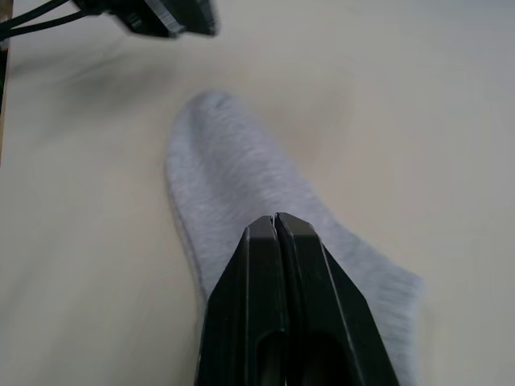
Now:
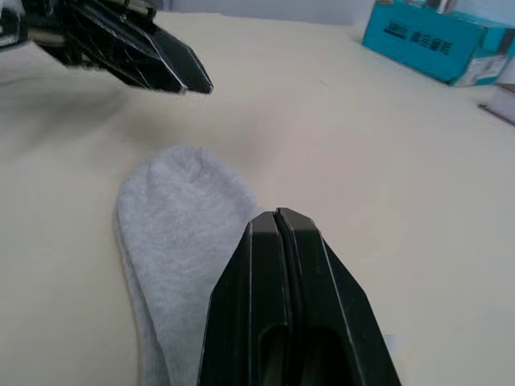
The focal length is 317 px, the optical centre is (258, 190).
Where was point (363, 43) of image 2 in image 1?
out of view
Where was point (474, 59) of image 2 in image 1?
out of view
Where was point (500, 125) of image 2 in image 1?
out of view
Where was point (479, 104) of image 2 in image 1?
out of view
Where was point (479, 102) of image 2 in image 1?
out of view
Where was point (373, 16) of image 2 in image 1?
out of view
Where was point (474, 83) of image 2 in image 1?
out of view
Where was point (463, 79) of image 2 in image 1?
out of view
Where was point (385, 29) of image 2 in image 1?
out of view
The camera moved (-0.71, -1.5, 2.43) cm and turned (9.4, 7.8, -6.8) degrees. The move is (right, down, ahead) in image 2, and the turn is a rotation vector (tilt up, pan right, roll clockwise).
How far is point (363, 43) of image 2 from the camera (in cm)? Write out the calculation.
Match in image 1: out of view, so can't triangulate
Depth by eye: about 62.4 cm
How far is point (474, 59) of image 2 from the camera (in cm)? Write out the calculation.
Match in image 1: out of view, so can't triangulate
Depth by eye: about 49.8 cm
